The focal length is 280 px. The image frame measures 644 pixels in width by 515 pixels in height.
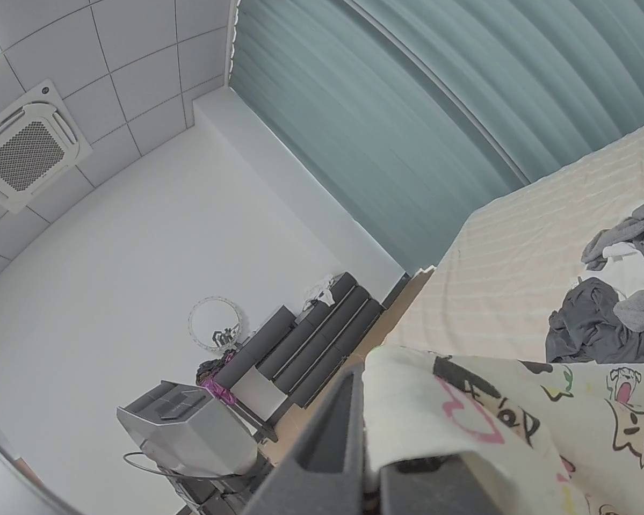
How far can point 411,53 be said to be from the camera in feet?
3.993

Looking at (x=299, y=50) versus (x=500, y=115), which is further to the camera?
(x=299, y=50)

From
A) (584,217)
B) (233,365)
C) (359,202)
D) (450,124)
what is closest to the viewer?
(584,217)

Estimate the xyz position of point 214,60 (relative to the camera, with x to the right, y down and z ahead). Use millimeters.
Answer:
(-1126, -1879, 2267)

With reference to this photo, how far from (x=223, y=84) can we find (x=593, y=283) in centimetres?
343.9

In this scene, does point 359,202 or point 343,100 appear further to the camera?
point 359,202

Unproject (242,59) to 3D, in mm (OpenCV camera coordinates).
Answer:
(-832, -1869, 2259)

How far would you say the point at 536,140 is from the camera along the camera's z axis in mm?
1072

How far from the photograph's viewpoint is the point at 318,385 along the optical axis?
92.06 inches

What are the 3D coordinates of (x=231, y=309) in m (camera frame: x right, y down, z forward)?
(-0.851, 0.491, 2.605)

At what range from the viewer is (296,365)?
2.327 m

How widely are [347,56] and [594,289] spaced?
1.820 metres

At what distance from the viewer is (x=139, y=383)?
2291 millimetres

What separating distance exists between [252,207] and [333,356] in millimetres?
1646

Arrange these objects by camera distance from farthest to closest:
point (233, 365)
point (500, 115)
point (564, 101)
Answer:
point (233, 365)
point (500, 115)
point (564, 101)

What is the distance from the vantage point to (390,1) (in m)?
1.064

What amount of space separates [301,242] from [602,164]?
251.9 centimetres

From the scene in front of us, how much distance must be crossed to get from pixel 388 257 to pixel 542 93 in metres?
2.078

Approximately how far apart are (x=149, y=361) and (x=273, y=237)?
168.4 centimetres

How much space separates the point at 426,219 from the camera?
2.072 meters

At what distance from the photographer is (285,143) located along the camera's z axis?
2.737 metres

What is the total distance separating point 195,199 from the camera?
271.1 cm

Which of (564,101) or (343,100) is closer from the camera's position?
(564,101)
